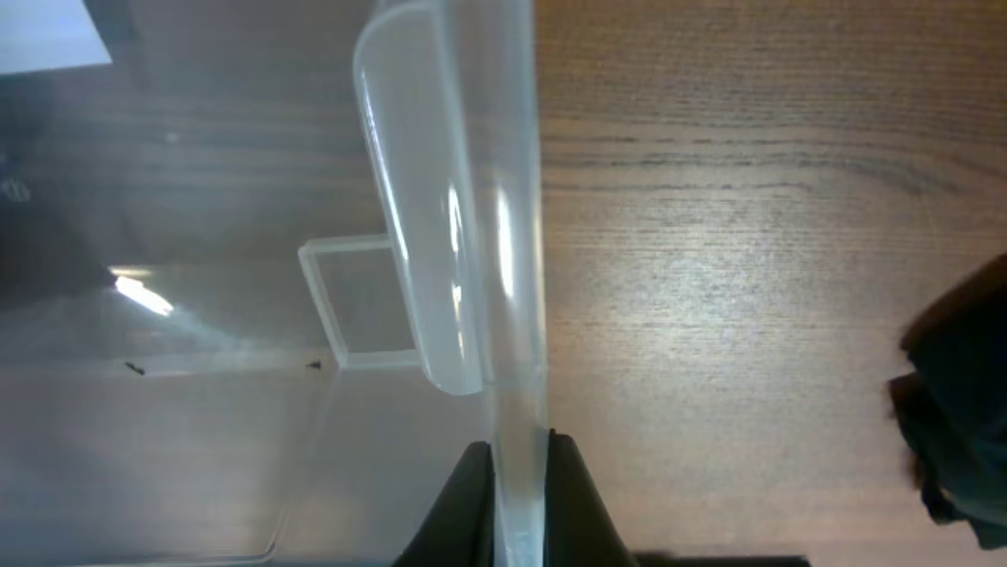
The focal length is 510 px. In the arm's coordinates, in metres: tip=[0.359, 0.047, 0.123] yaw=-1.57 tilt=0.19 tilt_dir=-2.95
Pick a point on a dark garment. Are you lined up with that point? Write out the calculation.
Dark garment: at (952, 415)
Where the gripper would land: (490, 183)
Offset right in the picture ≈ 0.226 m
Offset up in the picture ≈ -0.112 m
Picture right, in the arm's axes = (cos(yaw), sin(yaw)) = (cos(-1.57), sin(-1.57)) = (0.001, -1.000)
Picture up, in the arm's axes = (-sin(yaw), cos(yaw)) = (1.000, 0.001)
Move = offset right × picture right + offset up × picture up = 0.226 × (0.001, -1.000) + (-0.112) × (1.000, 0.001) = (-0.112, -0.226) m
Goal = tip + move = (0.359, 0.047) + (-0.112, -0.226) = (0.247, -0.179) m
Length of the move = √((-0.112)² + (-0.226)²) = 0.252 m
Lined up (within 0.02 m)? 0.252 ≥ 0.02, so no
